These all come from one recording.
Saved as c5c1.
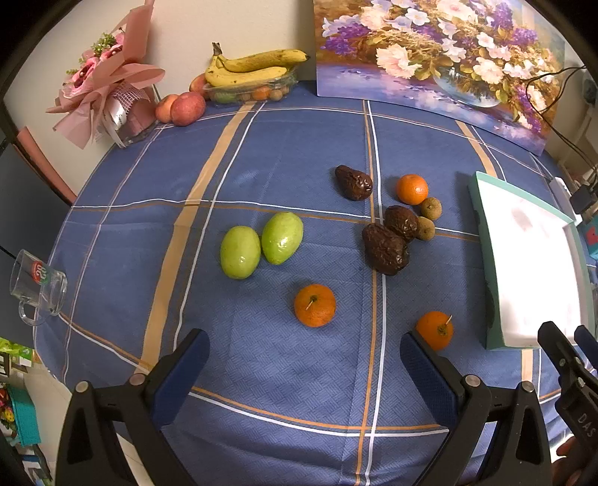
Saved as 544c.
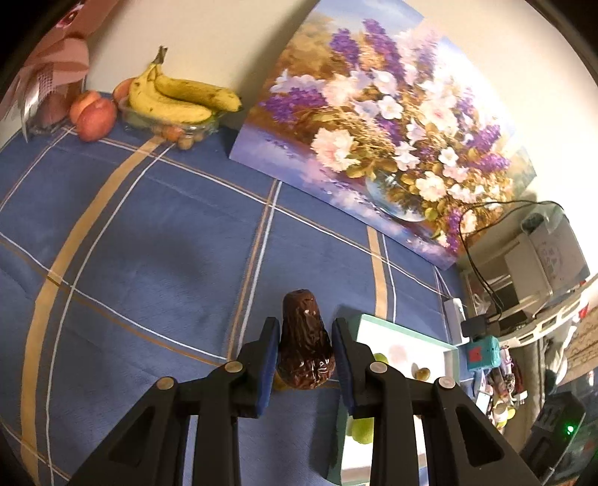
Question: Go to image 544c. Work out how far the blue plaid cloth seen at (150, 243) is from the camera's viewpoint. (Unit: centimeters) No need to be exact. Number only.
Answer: 22

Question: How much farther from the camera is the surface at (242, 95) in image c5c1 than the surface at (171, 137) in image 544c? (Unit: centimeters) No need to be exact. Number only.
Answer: 7

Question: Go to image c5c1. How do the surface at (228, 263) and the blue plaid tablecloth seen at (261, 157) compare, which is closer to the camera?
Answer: surface at (228, 263)

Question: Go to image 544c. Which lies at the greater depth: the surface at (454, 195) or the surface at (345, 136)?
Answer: surface at (454, 195)

